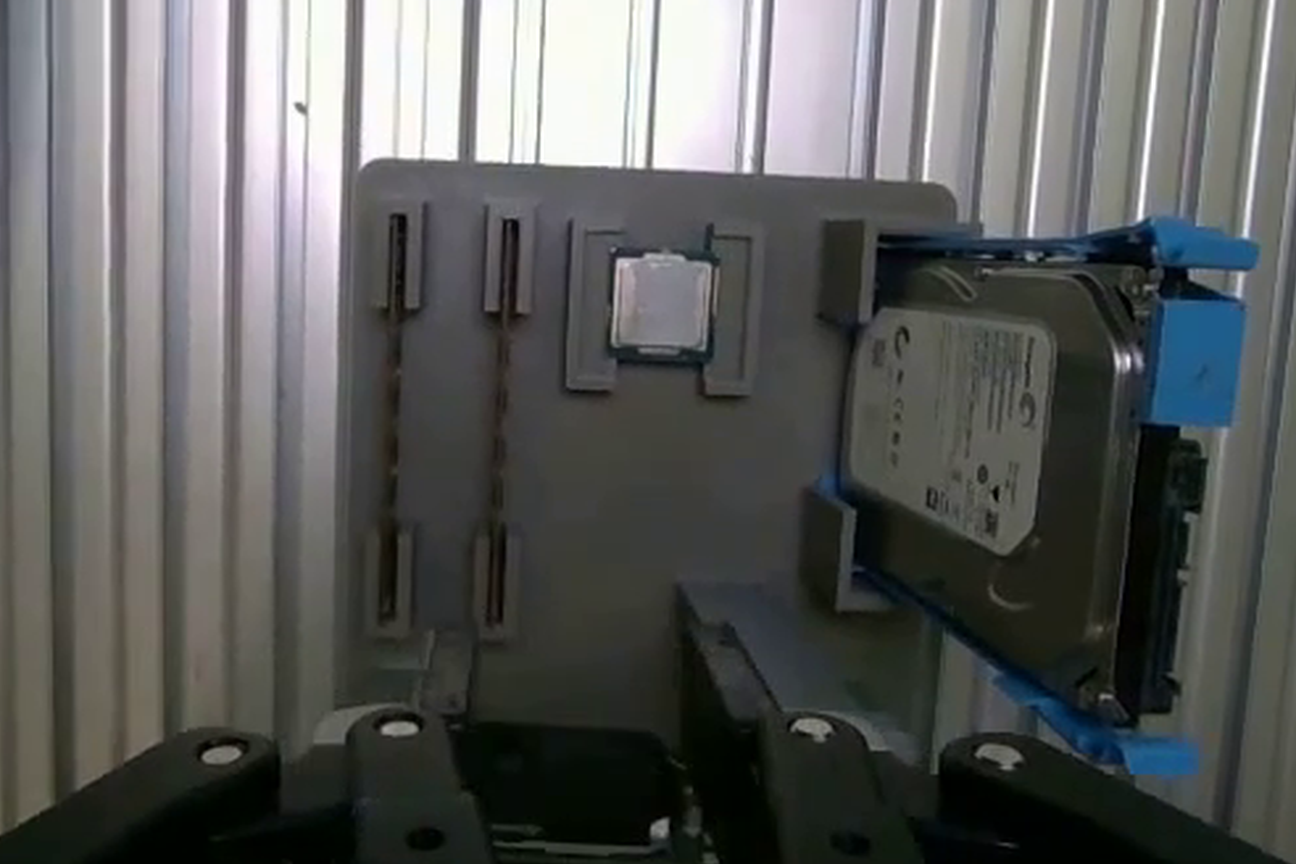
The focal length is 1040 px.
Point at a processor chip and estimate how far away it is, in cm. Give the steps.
Pixel: (665, 288)
Opposite edges: (658, 362), (665, 252)
Apparent span = sqrt((665 - 658)^2 + (362 - 252)^2) = 110 px
Actual span ≈ 3.7 cm
Depth = focal length * actual span / apparent span = 1040 * 3.7 / 110 = 35.0 cm
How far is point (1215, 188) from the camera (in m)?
0.36
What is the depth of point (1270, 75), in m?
0.36
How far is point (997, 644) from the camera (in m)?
0.26
